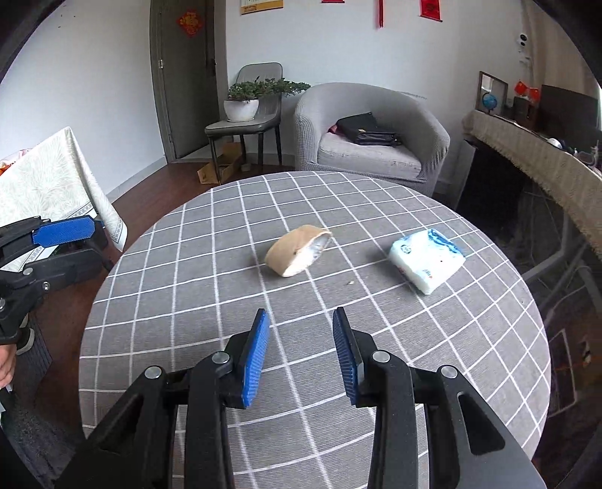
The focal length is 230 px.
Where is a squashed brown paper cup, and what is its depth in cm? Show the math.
Location: (299, 255)
Edge pixels: (274, 272), (319, 227)
Size in the image = √((319 - 274)² + (272 - 227)²) = 64 px
Actual size ≈ 5.5 cm
Distance from the camera = focal length × actual size / size in the image = 230 × 5.5 / 64 = 19.8 cm
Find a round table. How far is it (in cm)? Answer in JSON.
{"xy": [188, 286], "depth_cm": 18.7}
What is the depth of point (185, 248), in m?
0.225
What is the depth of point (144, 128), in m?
1.560
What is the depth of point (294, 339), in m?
0.154
